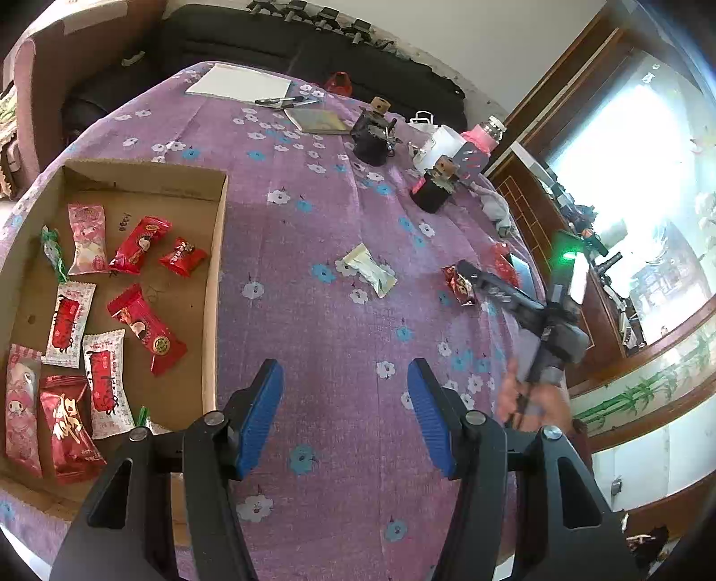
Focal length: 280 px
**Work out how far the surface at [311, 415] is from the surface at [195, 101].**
around 19.5 in

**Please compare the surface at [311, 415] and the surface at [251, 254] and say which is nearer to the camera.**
the surface at [311, 415]

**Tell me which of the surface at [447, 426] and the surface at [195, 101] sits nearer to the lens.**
the surface at [447, 426]

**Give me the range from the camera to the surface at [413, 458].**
around 8.4 in

